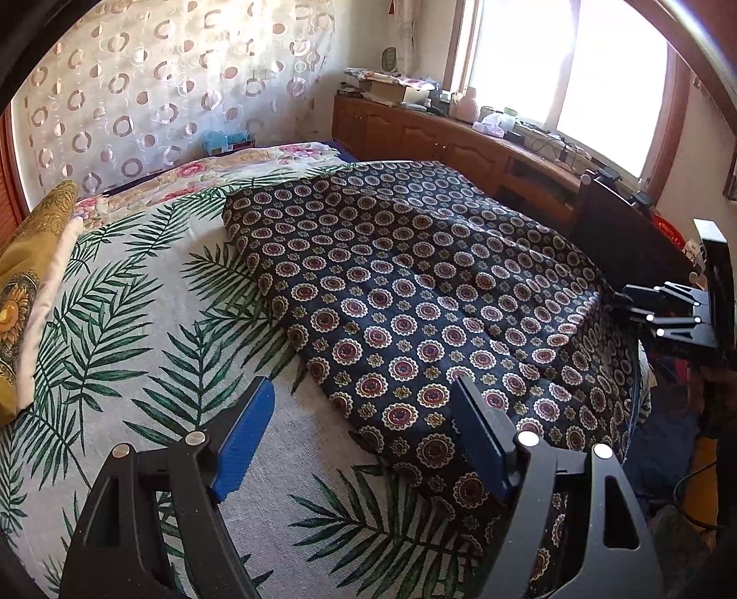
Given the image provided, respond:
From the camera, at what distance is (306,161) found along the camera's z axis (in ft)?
3.617

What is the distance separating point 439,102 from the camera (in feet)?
4.638

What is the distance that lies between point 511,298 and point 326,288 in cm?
13.3

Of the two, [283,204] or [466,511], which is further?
[283,204]

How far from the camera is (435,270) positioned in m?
0.203

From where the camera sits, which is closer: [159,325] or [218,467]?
[218,467]

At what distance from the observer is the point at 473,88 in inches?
46.24

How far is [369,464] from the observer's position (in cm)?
12.6

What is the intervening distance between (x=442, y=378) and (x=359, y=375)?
45mm

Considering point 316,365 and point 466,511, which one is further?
point 316,365

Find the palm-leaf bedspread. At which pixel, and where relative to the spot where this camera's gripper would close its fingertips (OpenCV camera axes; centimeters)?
(138,323), offset (-16.2, -2.5, 2.9)

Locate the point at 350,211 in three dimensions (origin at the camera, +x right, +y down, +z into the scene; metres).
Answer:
(-0.010, -0.087, 0.242)

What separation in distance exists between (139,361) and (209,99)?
1.986m

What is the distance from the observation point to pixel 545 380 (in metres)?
0.142

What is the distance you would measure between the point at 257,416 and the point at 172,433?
73 mm

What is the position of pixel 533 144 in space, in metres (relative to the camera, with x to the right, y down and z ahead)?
(0.919, -0.882, 1.121)

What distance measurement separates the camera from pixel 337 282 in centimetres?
18.4

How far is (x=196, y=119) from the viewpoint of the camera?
51.58 inches
